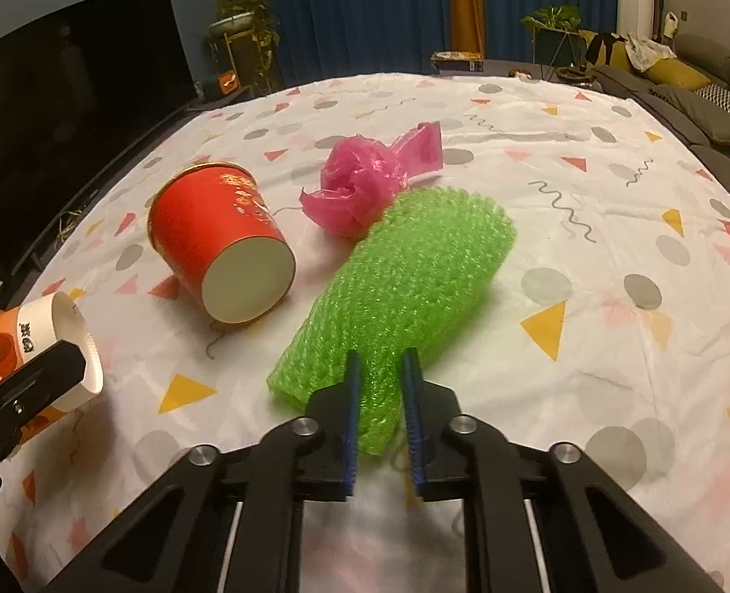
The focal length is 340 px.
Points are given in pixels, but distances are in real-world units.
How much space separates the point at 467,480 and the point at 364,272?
8.9 centimetres

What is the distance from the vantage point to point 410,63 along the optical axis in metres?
2.496

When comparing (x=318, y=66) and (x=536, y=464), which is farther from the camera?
(x=318, y=66)

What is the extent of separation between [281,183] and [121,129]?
1.551 m

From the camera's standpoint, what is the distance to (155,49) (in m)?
1.139

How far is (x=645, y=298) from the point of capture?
0.457 ft

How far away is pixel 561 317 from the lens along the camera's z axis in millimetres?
144

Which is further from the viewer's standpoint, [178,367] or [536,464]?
[178,367]

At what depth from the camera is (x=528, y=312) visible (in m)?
0.150

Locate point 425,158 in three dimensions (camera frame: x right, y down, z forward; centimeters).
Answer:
(4.1, -9.4, 21.4)

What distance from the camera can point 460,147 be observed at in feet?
0.862

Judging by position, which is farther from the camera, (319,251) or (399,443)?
(319,251)

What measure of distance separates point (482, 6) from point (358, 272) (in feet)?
10.472

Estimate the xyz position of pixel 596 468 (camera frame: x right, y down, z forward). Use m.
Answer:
(0.052, 0.040, 0.057)

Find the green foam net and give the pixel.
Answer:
(411,284)

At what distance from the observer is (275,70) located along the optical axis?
2.074 meters

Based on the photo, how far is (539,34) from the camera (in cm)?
81.1

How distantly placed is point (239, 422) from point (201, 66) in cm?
234.4
